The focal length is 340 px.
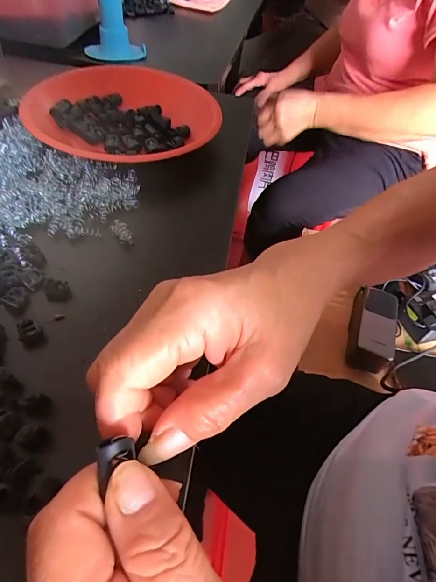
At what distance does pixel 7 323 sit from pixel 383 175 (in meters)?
0.776

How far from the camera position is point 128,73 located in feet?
1.323

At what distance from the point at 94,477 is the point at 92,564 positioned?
0.027m

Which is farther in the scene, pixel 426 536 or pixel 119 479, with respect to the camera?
pixel 426 536

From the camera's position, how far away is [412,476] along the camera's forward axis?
0.232 m

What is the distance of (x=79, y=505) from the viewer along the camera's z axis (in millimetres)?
108

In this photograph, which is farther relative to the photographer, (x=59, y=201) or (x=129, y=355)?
(x=59, y=201)

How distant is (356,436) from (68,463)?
24.5cm

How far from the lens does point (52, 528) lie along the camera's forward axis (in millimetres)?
102

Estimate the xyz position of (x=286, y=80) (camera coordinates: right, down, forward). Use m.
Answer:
(0.195, -0.601, 0.970)

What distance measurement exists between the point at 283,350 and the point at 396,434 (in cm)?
19.7

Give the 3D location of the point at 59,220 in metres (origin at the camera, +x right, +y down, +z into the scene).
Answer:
(-0.127, -0.056, 0.272)

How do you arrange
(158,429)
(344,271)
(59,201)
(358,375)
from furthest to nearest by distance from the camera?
(358,375), (59,201), (344,271), (158,429)

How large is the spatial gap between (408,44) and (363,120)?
0.626 feet

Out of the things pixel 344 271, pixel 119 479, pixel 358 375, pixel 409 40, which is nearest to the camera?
pixel 119 479

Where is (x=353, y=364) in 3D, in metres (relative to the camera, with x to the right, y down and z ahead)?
(0.206, 0.112, 0.517)

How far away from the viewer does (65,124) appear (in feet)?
1.167

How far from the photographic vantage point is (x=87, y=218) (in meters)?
0.278

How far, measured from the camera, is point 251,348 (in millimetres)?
144

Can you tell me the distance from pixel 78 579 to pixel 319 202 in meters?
0.781

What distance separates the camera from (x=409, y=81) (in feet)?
2.298

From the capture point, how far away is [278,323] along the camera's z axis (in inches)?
5.90

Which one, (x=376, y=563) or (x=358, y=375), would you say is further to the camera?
(x=358, y=375)
